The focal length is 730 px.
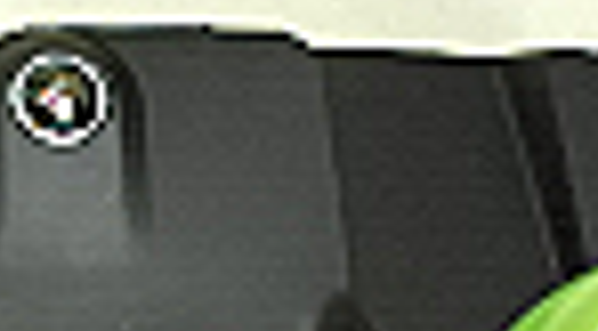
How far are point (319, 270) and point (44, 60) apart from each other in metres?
0.21

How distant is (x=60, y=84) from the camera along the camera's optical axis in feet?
1.42

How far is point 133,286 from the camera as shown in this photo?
0.42 m

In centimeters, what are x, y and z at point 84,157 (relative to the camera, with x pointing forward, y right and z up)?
(43.8, -12.7, 0.4)

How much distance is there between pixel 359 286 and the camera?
0.49m

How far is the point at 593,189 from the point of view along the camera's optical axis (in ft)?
1.83

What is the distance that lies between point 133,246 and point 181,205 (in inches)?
1.52

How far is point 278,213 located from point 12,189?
0.16m

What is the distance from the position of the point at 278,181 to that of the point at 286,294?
0.07 meters

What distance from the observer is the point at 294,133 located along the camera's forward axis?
1.592 ft

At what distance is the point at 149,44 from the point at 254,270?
159 millimetres

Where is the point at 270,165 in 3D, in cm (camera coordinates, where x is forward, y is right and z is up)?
(47.3, -1.8, -0.1)

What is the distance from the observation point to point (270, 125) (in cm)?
48.2

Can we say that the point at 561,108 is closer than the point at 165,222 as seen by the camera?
No

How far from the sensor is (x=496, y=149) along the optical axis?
0.58m

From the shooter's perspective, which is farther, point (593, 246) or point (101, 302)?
point (593, 246)

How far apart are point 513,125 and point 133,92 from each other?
308 mm

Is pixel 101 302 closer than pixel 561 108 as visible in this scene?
Yes

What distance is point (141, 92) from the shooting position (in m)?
0.46

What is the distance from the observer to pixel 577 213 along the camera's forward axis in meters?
0.55

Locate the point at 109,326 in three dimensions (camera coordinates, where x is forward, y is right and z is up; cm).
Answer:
(41.3, -10.8, -9.3)
